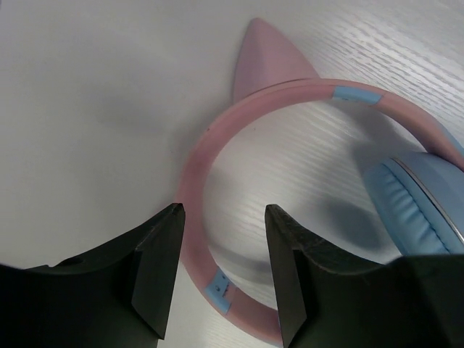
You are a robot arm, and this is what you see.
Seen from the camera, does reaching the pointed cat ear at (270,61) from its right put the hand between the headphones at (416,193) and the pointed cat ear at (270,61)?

Yes.

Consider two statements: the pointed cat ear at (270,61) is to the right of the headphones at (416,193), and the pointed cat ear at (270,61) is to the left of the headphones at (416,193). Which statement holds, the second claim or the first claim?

The second claim.

